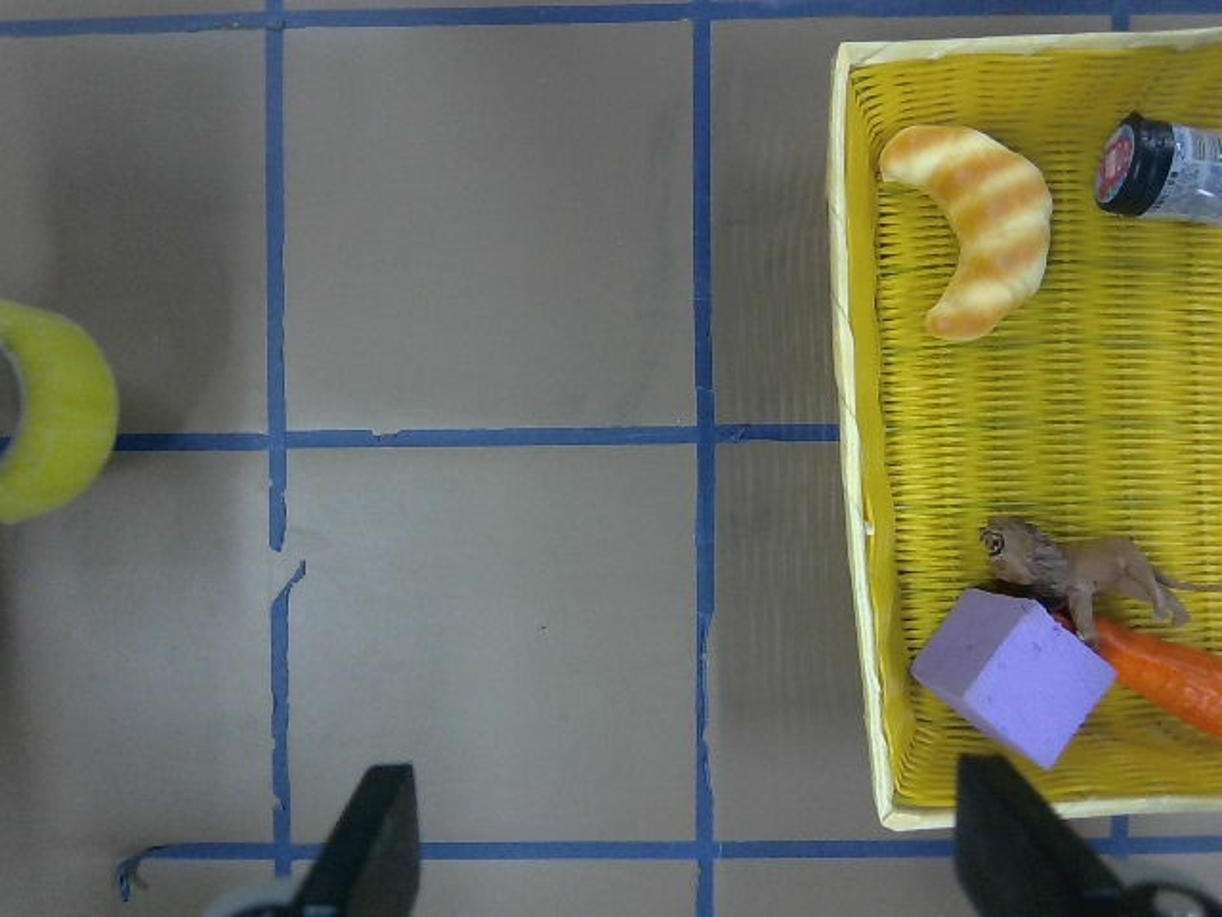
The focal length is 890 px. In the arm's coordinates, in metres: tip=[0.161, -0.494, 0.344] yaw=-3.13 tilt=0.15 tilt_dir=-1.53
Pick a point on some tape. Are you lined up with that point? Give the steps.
Tape: at (62, 444)
Going straight down, the gripper lands at: (645, 590)
Error right in the image: about -0.277 m
Error up in the image: about 0.082 m
Image right, in the arm's axes = (cos(yaw), sin(yaw)) = (cos(-3.13), sin(-3.13)) = (-1.000, -0.012)
Image up, in the arm's axes = (-sin(yaw), cos(yaw)) = (0.012, -1.000)
Move = error right * image right + error up * image up = -0.277 * (-1.000, -0.012) + 0.082 * (0.012, -1.000) = (0.278, -0.079) m
New position = tip + move = (0.161, -0.494) + (0.278, -0.079) = (0.439, -0.573) m
Distance to move = sqrt(0.278^2 + (-0.079)^2) = 0.289 m
Lined up (within 0.02 m)? 0.289 >= 0.02, so no
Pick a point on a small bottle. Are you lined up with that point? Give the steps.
Small bottle: at (1159, 167)
Going straight down, the gripper lands at: (645, 590)
Error right in the image: about 0.259 m
Error up in the image: about 0.212 m
Image right, in the arm's axes = (cos(yaw), sin(yaw)) = (cos(-3.13), sin(-3.13)) = (-1.000, -0.012)
Image up, in the arm's axes = (-sin(yaw), cos(yaw)) = (0.012, -1.000)
Move = error right * image right + error up * image up = 0.259 * (-1.000, -0.012) + 0.212 * (0.012, -1.000) = (-0.256, -0.215) m
New position = tip + move = (0.161, -0.494) + (-0.256, -0.215) = (-0.095, -0.709) m
Distance to move = sqrt((-0.256)^2 + (-0.215)^2) = 0.334 m
Lined up (within 0.02 m)? 0.334 >= 0.02, so no
